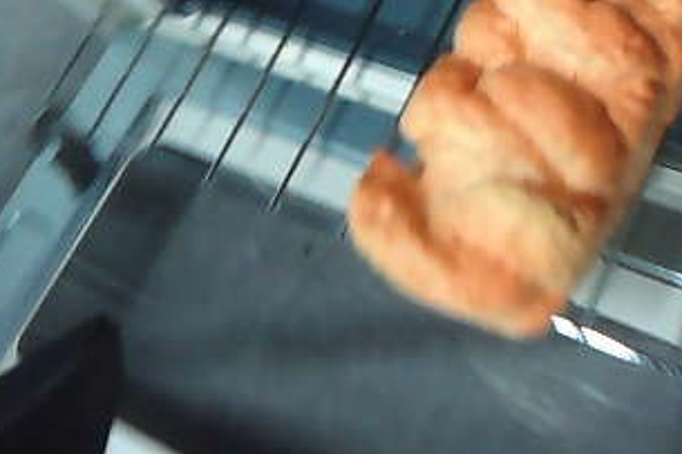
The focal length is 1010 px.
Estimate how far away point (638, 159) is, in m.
0.22
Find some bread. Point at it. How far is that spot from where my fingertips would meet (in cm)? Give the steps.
Where the fingertips would meet: at (423, 346), depth ≈ 12.3 cm
Bread: at (535, 128), depth ≈ 21.2 cm
Forward = object depth − fingertip depth = 21.2 − 12.3 = 8.9 cm
Right of the fingertips ≈ 2.4 cm
Down from the fingertips ≈ -2.4 cm
Total distance = √(forward² + right² + down²) = √(8.9² + 2.4² + (-2.4)²) = 9.5 cm
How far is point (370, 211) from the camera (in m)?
0.22
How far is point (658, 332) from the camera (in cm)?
31.0
